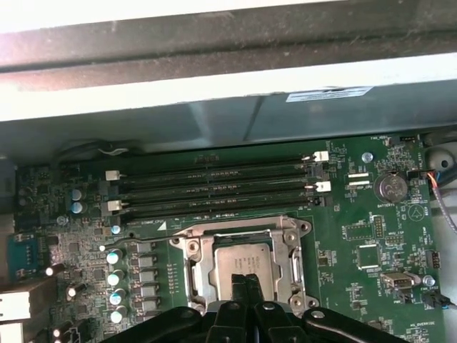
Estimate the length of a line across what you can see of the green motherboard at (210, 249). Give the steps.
Actual size ≈ 30.4 cm
Edges: (9, 260), (433, 237)
Apparent size = √((433 − 9)² + (260 − 237)²) = 425 px
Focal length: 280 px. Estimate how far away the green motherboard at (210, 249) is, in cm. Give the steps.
Distance from the camera = focal length × actual size / apparent size = 280 × 30.4 / 425 = 20.0 cm
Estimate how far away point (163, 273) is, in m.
0.204
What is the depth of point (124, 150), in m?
0.189
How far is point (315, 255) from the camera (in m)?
0.206
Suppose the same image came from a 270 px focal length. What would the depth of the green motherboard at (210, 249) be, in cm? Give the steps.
Distance from the camera = focal length × actual size / apparent size = 270 × 30.4 / 425 = 19.3 cm
